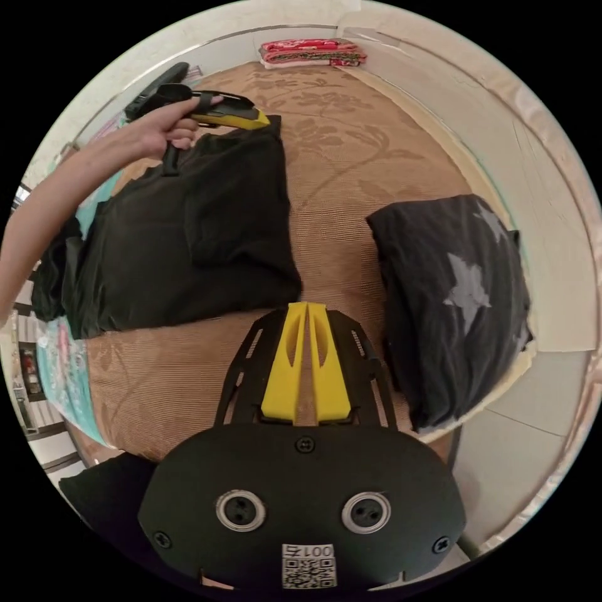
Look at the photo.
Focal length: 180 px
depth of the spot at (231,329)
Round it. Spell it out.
nineteen centimetres
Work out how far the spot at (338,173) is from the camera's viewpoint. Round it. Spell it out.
twenty-one centimetres
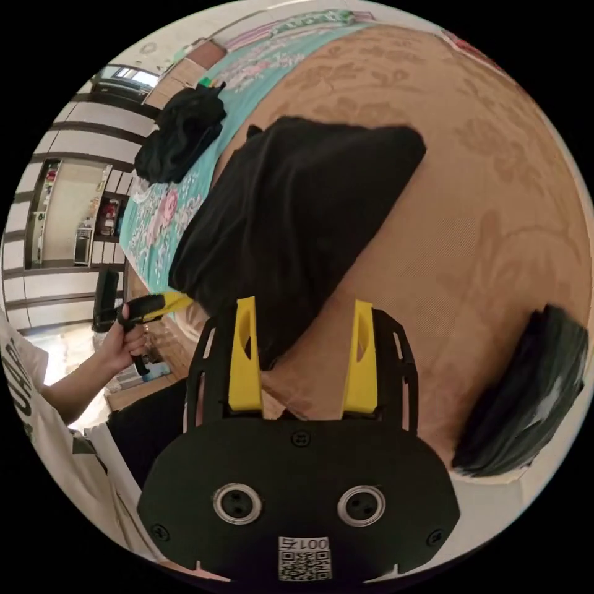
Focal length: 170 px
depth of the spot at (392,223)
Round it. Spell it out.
seventeen centimetres
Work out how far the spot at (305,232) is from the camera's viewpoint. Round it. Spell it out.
twenty centimetres
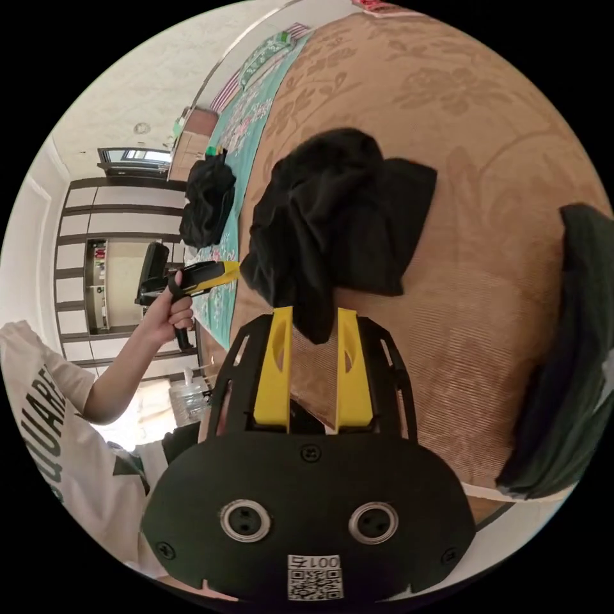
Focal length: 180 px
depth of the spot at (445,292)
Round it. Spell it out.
fourteen centimetres
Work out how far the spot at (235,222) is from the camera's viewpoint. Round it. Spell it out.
forty-five centimetres
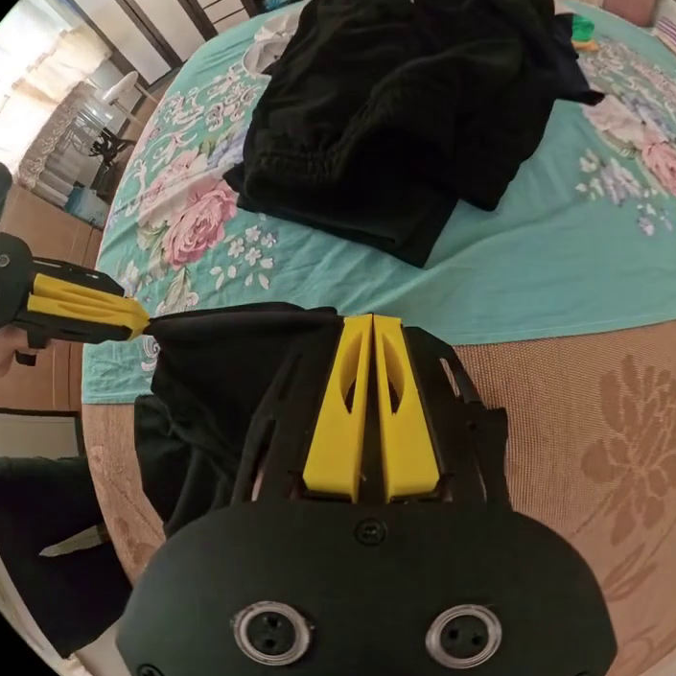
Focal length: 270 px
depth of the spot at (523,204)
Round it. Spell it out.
eighteen centimetres
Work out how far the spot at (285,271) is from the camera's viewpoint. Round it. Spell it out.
twenty-four centimetres
